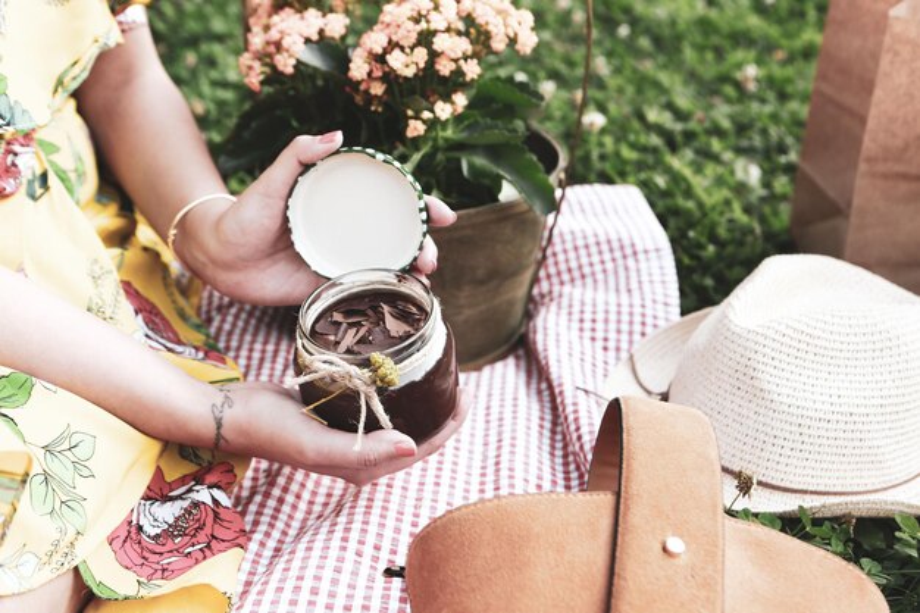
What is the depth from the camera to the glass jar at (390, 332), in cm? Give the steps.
Edges: (418, 277), (418, 445)
Physical size across the view ≈ 8.2 cm
Size in pixels = 445 − 277 = 168 px
Focal length ≈ 1390 px
Depth = focal length × physical size ÷ size in pixels = 1390 × 8.2 ÷ 168 = 67.8 cm
